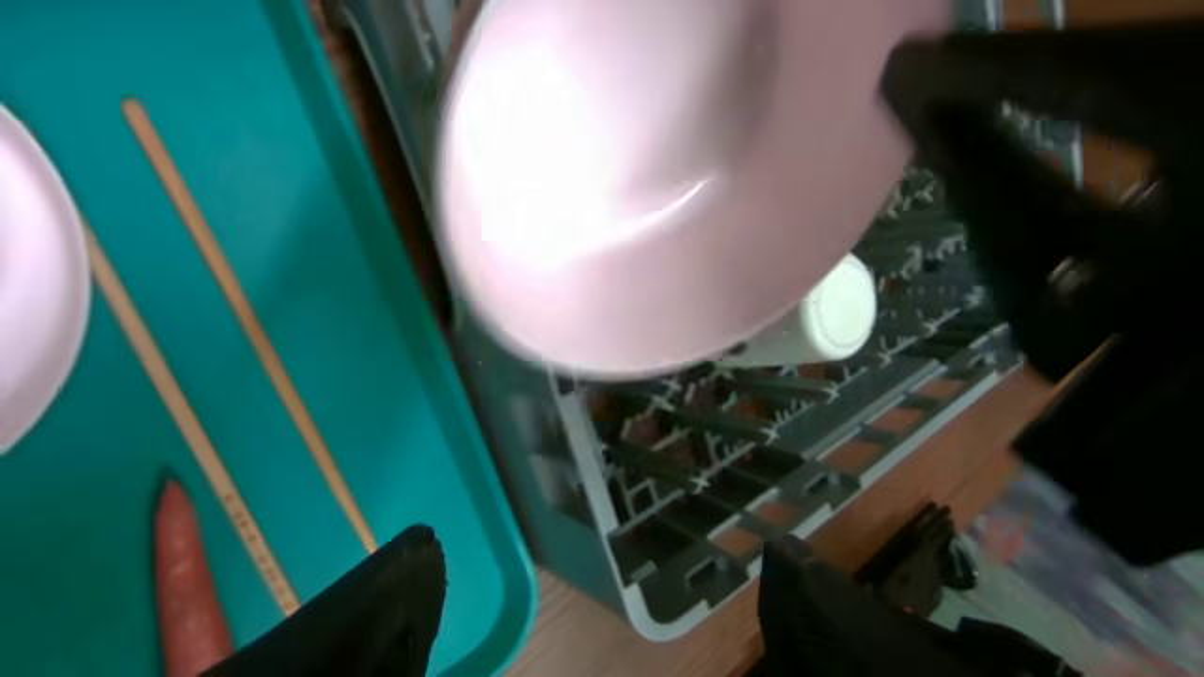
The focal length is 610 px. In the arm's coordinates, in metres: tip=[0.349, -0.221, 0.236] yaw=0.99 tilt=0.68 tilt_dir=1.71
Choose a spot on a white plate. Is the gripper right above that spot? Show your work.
White plate: pixel (44, 251)
Spot straight below the gripper: (347, 396)
Error right in the picture ≈ -0.110 m
Error up in the picture ≈ 0.063 m
Picture right, in the arm's axes = (cos(yaw), sin(yaw)) = (cos(0.99), sin(0.99)) = (0.549, 0.836)
Picture up, in the arm's axes = (-sin(yaw), cos(yaw)) = (-0.836, 0.549)
Move = error right * picture right + error up * picture up = -0.110 * (0.549, 0.836) + 0.063 * (-0.836, 0.549) = (-0.113, -0.057) m
Target = tip + move = (0.349, -0.221) + (-0.113, -0.057) = (0.236, -0.278) m
Length of the move = sqrt((-0.113)^2 + (-0.057)^2) = 0.127 m
Lined up (within 0.02 m)? 0.127 >= 0.02, so no
